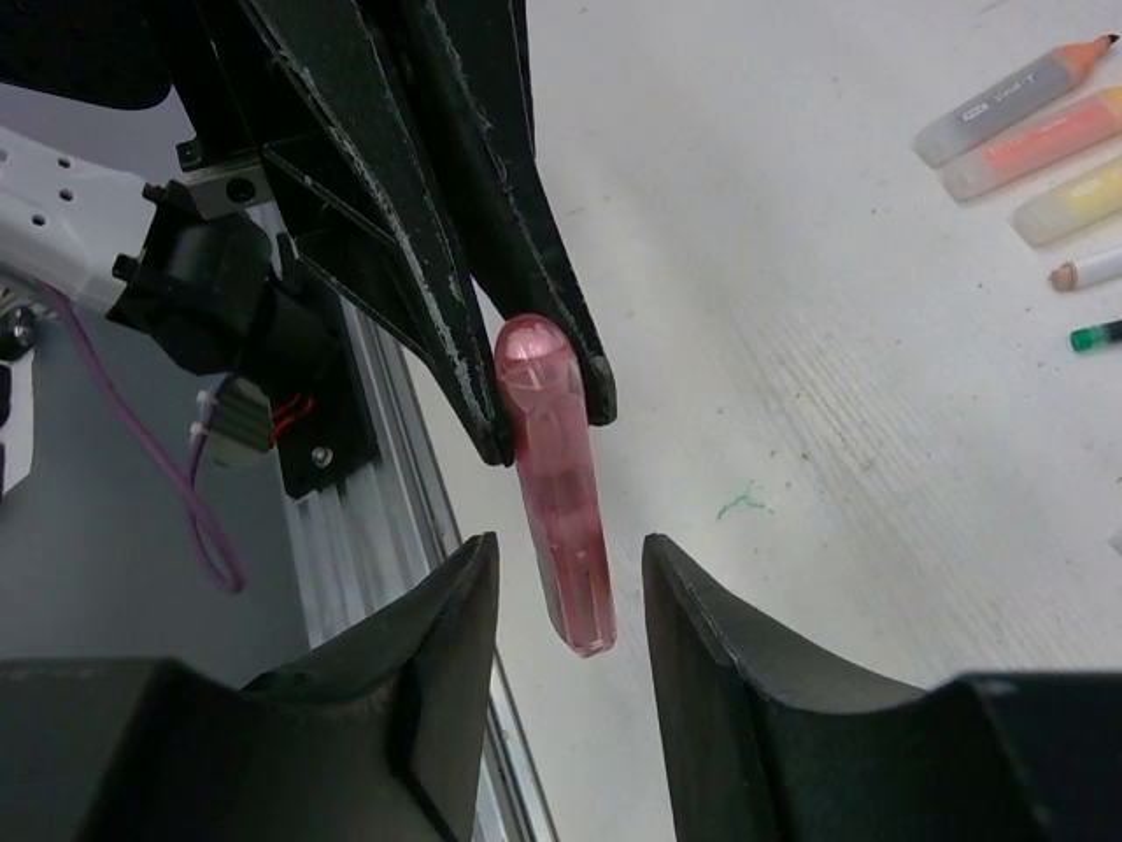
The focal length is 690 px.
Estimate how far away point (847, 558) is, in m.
0.31
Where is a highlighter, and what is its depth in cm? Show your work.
Location: (565, 518)
Edges: (523, 492), (595, 477)
Span in the image = √((595 - 523)² + (492 - 477)²) = 74 px
Real span ≈ 1.2 cm
Distance from the camera = focal length · real span / span in the image = 690 · 1.2 / 74 = 11.2 cm
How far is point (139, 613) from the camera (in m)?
0.47
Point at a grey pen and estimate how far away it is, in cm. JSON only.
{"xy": [1022, 99], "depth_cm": 35.0}
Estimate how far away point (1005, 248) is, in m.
0.34
